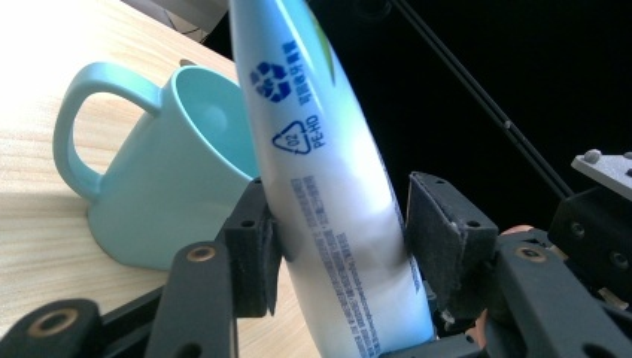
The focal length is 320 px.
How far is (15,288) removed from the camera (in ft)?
0.457

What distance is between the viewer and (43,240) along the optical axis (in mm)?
159

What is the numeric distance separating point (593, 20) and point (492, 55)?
251mm

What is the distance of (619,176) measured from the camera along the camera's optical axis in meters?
0.132

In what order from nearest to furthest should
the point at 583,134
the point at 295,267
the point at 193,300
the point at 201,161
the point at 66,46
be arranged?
the point at 193,300, the point at 295,267, the point at 201,161, the point at 66,46, the point at 583,134

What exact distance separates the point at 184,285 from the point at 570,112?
1.168 m

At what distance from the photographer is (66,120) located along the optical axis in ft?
0.448

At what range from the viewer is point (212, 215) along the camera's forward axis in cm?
15.9

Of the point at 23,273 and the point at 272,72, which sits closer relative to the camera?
the point at 272,72

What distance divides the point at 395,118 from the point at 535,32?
478 mm

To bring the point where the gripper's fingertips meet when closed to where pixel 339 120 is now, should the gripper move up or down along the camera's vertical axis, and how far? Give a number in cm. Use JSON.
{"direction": "up", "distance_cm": 2.0}

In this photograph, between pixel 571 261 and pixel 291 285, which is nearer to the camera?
pixel 571 261

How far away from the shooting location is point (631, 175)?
0.131 m

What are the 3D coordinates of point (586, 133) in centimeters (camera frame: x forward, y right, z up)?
(90.4, 76.8, 12.7)

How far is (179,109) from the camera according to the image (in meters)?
0.138

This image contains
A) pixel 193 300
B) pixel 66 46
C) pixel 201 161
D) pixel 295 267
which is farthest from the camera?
pixel 66 46

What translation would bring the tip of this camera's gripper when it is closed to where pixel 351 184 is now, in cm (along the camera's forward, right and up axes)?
(-3.3, -0.2, 0.5)

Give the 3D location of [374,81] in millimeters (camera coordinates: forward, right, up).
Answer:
(1192, 223, 359)

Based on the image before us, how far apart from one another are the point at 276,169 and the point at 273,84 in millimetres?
20

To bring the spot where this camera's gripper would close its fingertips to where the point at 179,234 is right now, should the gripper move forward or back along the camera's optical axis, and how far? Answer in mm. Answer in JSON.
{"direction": "forward", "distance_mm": 55}

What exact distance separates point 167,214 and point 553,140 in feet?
3.633

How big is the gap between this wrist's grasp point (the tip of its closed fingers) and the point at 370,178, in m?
0.032

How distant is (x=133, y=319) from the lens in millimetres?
64

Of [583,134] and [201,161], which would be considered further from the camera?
[583,134]

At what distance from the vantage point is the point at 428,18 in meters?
1.118

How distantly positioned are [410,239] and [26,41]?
291 millimetres

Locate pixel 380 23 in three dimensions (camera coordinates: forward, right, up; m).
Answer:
(1.197, 0.247, 0.579)
